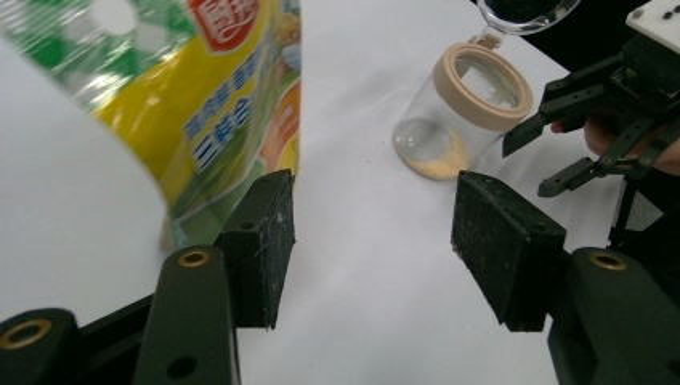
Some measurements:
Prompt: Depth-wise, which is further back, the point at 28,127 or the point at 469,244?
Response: The point at 28,127

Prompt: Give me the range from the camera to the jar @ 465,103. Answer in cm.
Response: 25.0 cm

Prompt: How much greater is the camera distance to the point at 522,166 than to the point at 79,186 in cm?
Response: 15.0 cm

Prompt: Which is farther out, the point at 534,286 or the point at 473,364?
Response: The point at 473,364

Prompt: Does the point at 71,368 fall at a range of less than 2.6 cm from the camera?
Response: No

